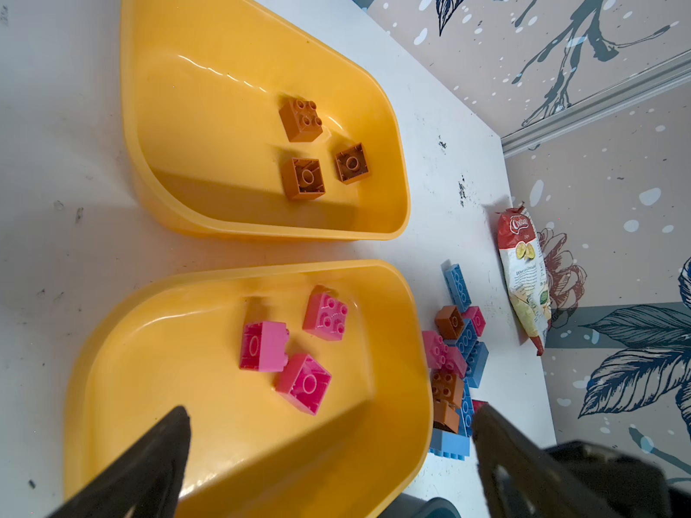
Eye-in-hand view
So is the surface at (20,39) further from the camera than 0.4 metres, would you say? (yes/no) no
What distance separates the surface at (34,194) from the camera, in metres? 0.154 metres or so.
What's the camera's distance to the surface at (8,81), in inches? Looks like 6.0 inches.
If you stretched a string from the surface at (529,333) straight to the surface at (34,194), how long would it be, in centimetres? Looks like 72.7 centimetres.
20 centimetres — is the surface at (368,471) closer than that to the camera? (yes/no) no
